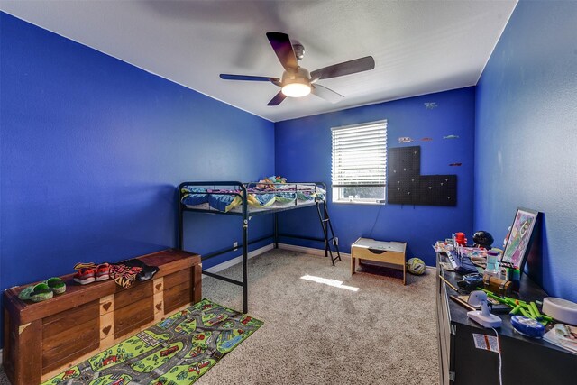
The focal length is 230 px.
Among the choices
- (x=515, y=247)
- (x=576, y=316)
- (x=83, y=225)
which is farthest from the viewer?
(x=83, y=225)

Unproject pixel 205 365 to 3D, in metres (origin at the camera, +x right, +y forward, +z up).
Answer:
(-0.57, 1.58, -1.19)

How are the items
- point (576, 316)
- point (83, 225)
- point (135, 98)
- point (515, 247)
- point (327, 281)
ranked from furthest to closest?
point (327, 281) > point (135, 98) > point (83, 225) > point (515, 247) > point (576, 316)

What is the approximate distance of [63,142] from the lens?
1911 mm

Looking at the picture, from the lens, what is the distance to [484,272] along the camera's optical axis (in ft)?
4.11

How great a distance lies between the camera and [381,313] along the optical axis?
221 cm

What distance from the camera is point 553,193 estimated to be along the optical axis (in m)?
1.14

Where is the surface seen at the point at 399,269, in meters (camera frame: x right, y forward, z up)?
(1.59, 3.28, -1.09)

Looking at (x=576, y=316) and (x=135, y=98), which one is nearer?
(x=576, y=316)

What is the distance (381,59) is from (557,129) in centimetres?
159

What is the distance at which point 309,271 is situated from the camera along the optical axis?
3264 mm

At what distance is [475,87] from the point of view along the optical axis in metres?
2.86

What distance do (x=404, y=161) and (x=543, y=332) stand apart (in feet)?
9.23

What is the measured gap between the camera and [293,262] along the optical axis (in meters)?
3.63

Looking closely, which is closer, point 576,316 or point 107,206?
point 576,316

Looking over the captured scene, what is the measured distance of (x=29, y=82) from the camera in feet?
5.74

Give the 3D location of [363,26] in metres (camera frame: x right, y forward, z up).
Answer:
(0.59, 1.80, 1.30)

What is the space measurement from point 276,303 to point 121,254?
5.31ft

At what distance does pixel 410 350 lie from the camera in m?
1.71

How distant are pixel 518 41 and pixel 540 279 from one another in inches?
58.8

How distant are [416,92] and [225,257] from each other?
3.56 metres

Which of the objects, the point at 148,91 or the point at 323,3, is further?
the point at 148,91

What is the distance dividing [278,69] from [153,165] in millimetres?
1718
